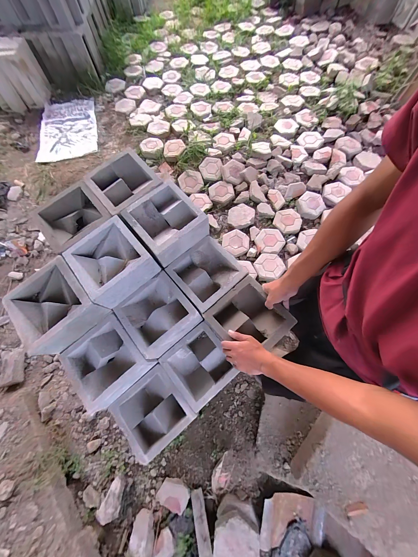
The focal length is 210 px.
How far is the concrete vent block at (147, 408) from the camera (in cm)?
67.3
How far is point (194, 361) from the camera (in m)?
0.665
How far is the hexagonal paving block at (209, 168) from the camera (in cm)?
175.2
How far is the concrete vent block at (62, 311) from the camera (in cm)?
61.4
